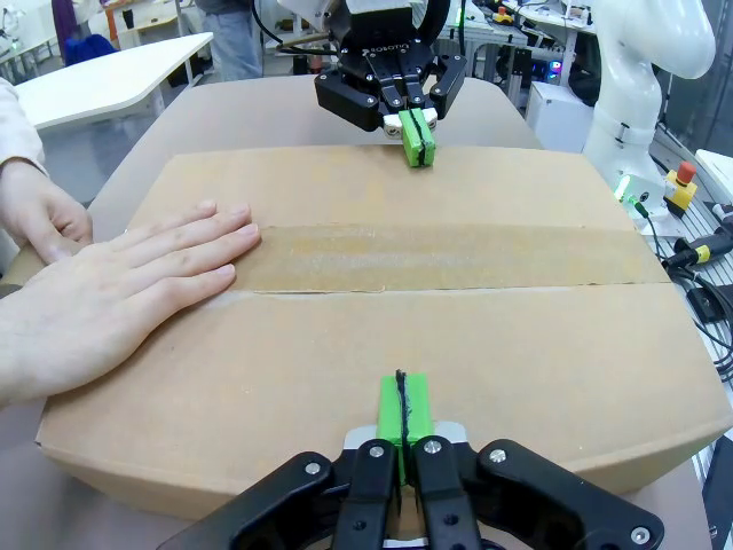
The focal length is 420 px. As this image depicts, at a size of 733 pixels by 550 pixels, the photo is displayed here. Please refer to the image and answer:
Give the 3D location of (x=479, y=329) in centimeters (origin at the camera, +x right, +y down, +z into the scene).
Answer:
(5.2, 2.2, 18.2)

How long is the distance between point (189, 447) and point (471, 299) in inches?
5.64

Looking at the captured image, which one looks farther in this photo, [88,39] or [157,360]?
[88,39]

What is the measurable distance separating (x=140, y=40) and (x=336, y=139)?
3626 mm

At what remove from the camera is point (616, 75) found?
19.74 inches

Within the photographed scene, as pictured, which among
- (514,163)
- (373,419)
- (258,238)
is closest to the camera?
(373,419)

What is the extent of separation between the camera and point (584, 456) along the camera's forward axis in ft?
0.478

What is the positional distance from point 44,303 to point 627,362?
0.906 ft

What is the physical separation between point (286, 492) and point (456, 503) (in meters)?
0.041

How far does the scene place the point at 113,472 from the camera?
0.133 metres

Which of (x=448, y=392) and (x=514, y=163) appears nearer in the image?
(x=448, y=392)

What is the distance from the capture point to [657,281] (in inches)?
7.65

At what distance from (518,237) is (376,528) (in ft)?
0.581

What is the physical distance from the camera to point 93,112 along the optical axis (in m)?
0.719

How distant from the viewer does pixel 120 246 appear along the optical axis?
197 millimetres

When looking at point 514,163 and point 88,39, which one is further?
point 88,39

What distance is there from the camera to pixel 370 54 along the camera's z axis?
297 millimetres

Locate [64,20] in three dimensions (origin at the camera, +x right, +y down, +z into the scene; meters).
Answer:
(-2.805, -2.430, 2.570)

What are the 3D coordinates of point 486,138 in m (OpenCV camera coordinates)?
(0.167, -0.194, 0.531)

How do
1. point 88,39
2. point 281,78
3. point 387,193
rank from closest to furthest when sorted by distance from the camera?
1. point 387,193
2. point 281,78
3. point 88,39

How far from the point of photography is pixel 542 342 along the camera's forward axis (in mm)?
174

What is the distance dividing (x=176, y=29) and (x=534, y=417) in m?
3.847

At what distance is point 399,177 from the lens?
0.275 meters
